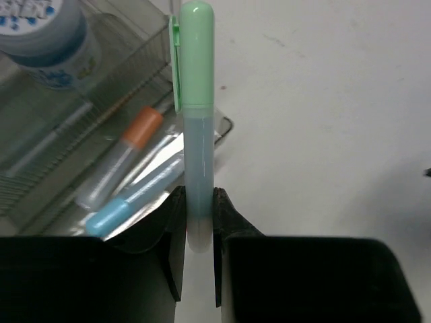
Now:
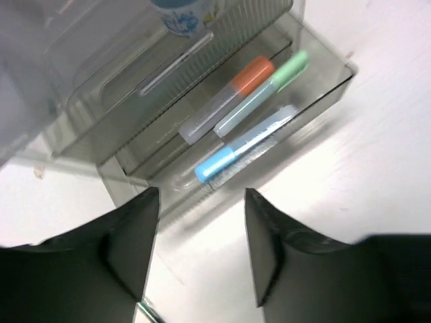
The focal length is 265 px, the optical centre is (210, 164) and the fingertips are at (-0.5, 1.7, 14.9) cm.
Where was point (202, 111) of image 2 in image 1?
[97, 175]
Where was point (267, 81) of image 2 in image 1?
[161, 130]
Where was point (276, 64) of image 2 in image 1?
[164, 110]
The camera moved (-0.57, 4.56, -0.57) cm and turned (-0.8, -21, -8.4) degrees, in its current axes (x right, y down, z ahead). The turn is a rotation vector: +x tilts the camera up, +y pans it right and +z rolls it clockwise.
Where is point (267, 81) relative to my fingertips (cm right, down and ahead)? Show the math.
Match in image 1: (161, 130)
Lens distortion: small
Corrected for the turn = (161, 130) rotated by (0.8, 21, 8.4) degrees = (265, 126)
Disparity in y = 126 - 81 = 45 px
Pixels from centre = 126 - 164 = -38 px
Depth = (focal length * move down - pixels from centre * move ahead) / disparity = (265 * 4.56 - (-38) * (-0.57)) / 45 = (1208.4 - 21.66) / 45 = 1186.74 / 45 = 26.4 cm
Right of the camera = (x - centre x) * depth / focal length = (267 - 210) * 26.4 / 265 = 5.7 cm
Down from the camera = (y - centre y) * depth / focal length = (81 - 164) * 26.4 / 265 = -8.3 cm
From the fingertips = (right, down, depth) - fingertips = (5.7, -8.3, 26.4) - (-0.5, 1.7, 14.9) = (6.2, -10.0, 11.5) cm
Between the fingers? no
